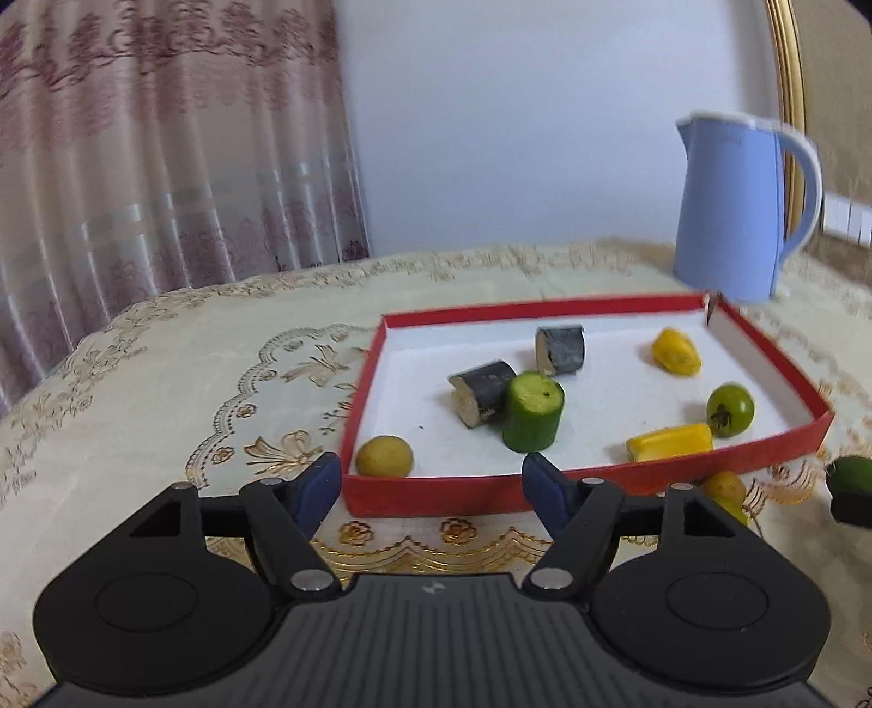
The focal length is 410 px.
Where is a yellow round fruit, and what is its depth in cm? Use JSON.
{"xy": [386, 456], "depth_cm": 21.1}
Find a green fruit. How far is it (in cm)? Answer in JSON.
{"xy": [731, 404], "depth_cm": 20.7}
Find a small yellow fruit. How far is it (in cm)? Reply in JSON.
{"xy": [673, 350], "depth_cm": 27.7}
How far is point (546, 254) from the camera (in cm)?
58.1
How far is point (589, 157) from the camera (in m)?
0.997
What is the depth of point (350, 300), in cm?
47.7
